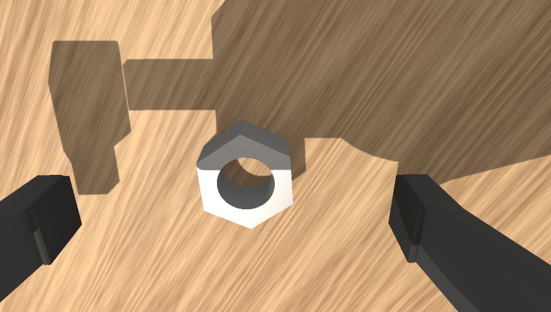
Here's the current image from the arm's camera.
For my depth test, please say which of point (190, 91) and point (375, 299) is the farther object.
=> Point (375, 299), by depth.
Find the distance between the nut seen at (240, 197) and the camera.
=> The nut seen at (240, 197) sits about 0.112 m away.
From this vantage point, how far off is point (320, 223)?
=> Estimated at 0.124 m.
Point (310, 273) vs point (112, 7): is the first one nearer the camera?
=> No
